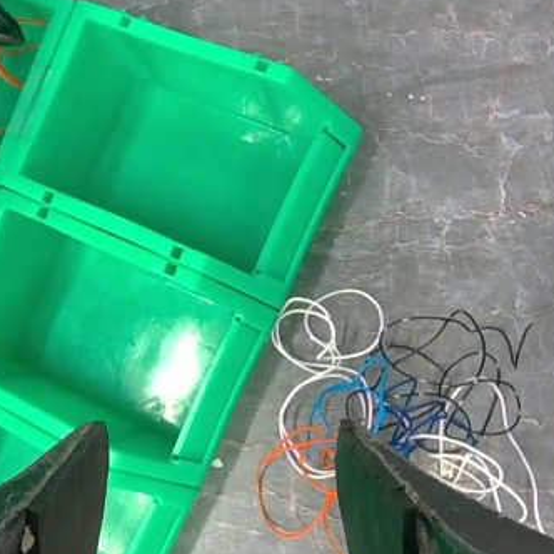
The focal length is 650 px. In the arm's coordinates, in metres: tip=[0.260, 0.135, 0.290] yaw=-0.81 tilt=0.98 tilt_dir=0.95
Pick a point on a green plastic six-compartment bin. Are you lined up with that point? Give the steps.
Green plastic six-compartment bin: at (59, 276)
Spot straight below the gripper: (338, 418)
Error right in the picture ≈ -0.194 m
Error up in the picture ≈ 0.102 m
Picture right, in the arm's axes = (cos(yaw), sin(yaw)) = (cos(-0.81), sin(-0.81)) = (0.689, -0.724)
Picture up, in the arm's axes = (-sin(yaw), cos(yaw)) = (0.724, 0.689)
Move = error right × picture right + error up × picture up = -0.194 × (0.689, -0.724) + 0.102 × (0.724, 0.689) = (-0.060, 0.211) m
Goal = tip + move = (0.260, 0.135) + (-0.060, 0.211) = (0.200, 0.346) m
Length of the move = √((-0.060)² + 0.211²) = 0.219 m
Lined up (within 0.02 m)? 0.219 ≥ 0.02, so no
